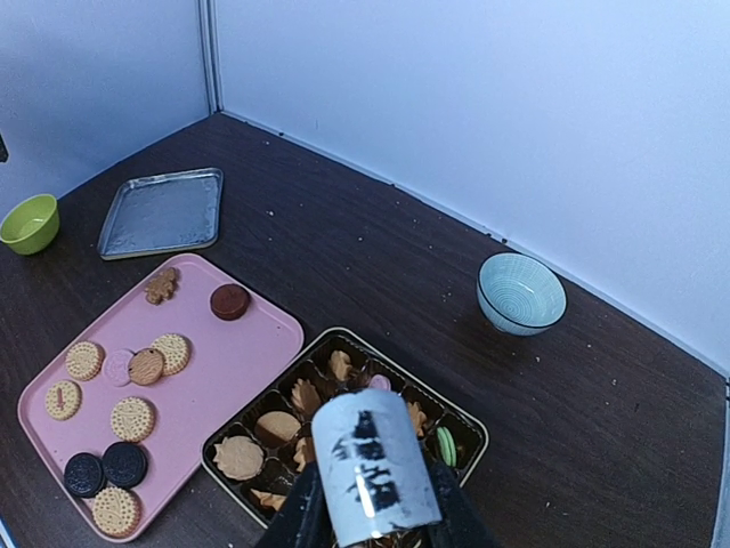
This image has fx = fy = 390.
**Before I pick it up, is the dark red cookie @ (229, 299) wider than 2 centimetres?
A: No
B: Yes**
B: Yes

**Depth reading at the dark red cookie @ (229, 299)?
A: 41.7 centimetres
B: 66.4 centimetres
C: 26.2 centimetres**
A: 41.7 centimetres

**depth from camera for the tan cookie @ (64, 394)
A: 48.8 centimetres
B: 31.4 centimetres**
B: 31.4 centimetres

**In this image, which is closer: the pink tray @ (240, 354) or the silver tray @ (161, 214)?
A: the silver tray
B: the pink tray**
B: the pink tray

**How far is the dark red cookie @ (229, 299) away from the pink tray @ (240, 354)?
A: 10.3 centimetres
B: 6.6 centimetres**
B: 6.6 centimetres

